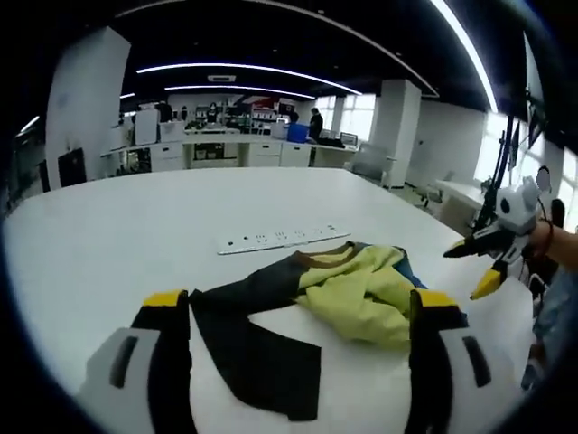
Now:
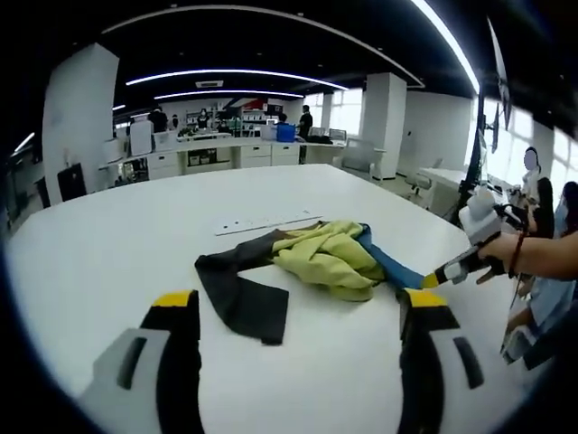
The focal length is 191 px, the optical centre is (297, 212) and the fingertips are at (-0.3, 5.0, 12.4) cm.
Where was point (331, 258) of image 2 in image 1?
[384, 306]
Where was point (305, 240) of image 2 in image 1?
[343, 276]
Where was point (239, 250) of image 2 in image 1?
[252, 283]
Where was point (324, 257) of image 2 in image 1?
[376, 306]
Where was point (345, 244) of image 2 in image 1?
[396, 285]
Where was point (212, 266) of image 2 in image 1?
[214, 307]
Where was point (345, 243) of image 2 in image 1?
[396, 283]
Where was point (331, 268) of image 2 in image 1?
[386, 322]
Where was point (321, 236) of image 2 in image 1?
[362, 270]
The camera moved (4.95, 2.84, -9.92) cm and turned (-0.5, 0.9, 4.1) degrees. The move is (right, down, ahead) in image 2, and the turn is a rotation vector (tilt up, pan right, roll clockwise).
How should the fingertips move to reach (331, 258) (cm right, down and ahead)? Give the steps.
In image 1: (384, 306)
Lens distortion: too large to triangulate
Estimated depth ~ 27.7 cm
Right of the camera ~ 5.1 cm
Down from the camera ~ 6.8 cm
From the fingertips = (right, down, depth) - fingertips = (5.1, 6.8, 27.7) - (-0.3, 5.0, 12.4) = (5.4, 1.8, 15.3) cm
Between the fingers? no
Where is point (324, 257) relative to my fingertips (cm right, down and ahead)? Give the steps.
In image 1: (376, 306)
Lens distortion: too large to triangulate
Estimated depth ~ 27.8 cm
Right of the camera ~ 4.0 cm
Down from the camera ~ 6.7 cm
From the fingertips = (right, down, depth) - fingertips = (4.0, 6.7, 27.8) - (-0.3, 5.0, 12.4) = (4.3, 1.7, 15.4) cm
Between the fingers? no
